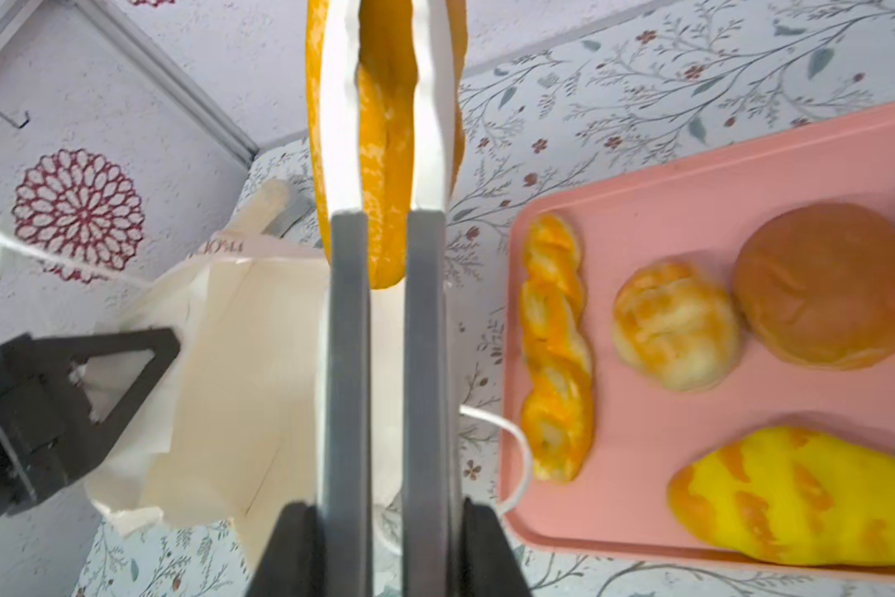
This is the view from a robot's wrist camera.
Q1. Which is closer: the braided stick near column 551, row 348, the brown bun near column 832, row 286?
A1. That's the brown bun.

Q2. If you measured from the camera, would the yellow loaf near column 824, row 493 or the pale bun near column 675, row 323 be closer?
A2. That's the yellow loaf.

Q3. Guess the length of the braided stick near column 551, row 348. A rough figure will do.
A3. About 19 cm, I think.

